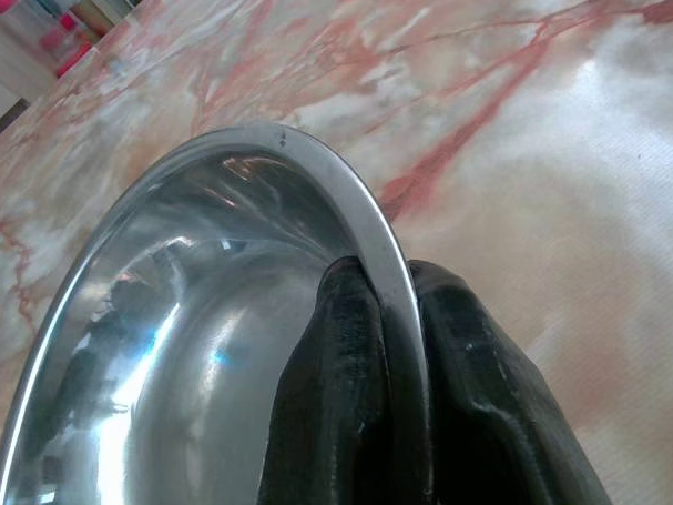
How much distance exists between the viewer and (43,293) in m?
0.305

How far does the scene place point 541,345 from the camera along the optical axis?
11.8 centimetres

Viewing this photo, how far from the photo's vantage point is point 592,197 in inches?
5.25

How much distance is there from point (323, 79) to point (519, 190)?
0.155 metres

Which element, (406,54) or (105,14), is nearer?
(406,54)

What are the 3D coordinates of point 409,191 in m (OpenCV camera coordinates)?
(0.028, -0.024, 0.174)

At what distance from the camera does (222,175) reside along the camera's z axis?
0.145 meters

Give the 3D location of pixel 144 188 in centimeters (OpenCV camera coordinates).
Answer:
(-6.8, -2.3, 15.9)

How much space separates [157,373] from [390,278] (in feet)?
0.434

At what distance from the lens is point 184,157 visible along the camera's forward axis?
0.146 m

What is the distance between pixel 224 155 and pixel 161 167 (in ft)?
0.103

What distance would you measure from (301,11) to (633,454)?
0.346 metres

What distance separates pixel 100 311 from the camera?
0.174 m

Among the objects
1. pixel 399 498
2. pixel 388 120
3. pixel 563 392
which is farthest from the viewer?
pixel 388 120

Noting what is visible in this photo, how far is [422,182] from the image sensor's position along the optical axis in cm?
17.3

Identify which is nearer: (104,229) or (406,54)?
(104,229)

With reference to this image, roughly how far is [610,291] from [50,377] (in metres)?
0.188

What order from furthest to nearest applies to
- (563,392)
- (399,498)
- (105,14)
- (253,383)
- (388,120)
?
(105,14), (388,120), (253,383), (563,392), (399,498)

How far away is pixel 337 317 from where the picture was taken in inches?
2.68

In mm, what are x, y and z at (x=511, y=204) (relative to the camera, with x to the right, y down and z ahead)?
(58, -16, 147)

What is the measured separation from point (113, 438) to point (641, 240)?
0.186 meters

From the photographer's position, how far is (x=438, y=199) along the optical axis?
164mm

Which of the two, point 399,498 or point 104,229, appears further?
point 104,229
